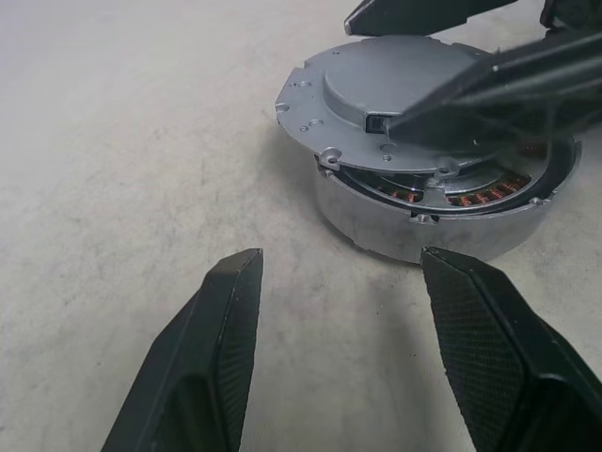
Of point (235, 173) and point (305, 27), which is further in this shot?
point (305, 27)

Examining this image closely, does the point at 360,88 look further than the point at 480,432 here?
Yes

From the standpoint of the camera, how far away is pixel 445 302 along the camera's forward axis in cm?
9.1

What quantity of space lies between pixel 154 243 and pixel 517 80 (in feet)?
0.413

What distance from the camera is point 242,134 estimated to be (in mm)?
180

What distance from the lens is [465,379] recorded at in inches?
3.09

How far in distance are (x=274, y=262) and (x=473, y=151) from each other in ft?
0.237

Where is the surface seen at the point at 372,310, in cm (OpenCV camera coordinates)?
(2.2, 2.6, 11.6)

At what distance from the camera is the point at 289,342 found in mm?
111

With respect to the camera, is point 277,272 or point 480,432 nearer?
point 480,432

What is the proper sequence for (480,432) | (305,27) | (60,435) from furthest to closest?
(305,27)
(60,435)
(480,432)

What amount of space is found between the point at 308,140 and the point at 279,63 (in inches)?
4.80

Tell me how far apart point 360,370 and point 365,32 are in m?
0.127

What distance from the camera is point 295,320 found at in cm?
11.5

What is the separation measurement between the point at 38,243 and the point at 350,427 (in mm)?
134

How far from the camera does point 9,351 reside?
0.115 meters

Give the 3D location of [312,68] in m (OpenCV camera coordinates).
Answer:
(0.004, -0.066, 0.153)

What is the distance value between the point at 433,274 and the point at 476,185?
32 millimetres

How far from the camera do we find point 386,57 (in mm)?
133

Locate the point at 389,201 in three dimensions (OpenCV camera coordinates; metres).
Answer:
(0.026, -0.008, 0.111)

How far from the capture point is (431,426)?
94mm

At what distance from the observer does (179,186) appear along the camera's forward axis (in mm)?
159

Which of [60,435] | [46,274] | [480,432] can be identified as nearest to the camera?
[480,432]
